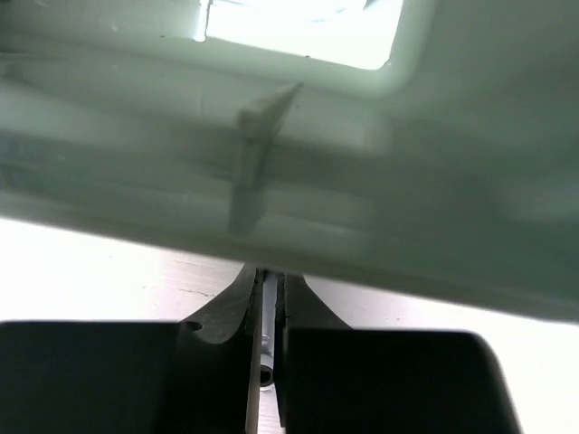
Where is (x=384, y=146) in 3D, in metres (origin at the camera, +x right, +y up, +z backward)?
(0.037, 0.030, -0.139)

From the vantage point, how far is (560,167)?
0.137 metres

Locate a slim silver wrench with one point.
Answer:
[268, 351]

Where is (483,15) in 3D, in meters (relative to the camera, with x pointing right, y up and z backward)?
(0.064, 0.068, -0.116)

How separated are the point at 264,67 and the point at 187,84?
3.1cm

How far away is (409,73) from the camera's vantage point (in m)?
0.125

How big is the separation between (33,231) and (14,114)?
49 millimetres

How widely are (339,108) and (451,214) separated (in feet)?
0.211

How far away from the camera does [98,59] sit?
0.132 meters

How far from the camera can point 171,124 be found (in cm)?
14.2

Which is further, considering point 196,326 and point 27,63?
point 27,63

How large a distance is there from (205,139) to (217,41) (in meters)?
0.037

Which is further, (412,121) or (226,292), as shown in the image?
(412,121)

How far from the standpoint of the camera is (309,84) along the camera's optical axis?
0.129 meters

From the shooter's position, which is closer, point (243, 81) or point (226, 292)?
point (226, 292)

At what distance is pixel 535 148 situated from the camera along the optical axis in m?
0.136

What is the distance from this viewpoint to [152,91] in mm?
137

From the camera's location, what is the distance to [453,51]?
121mm
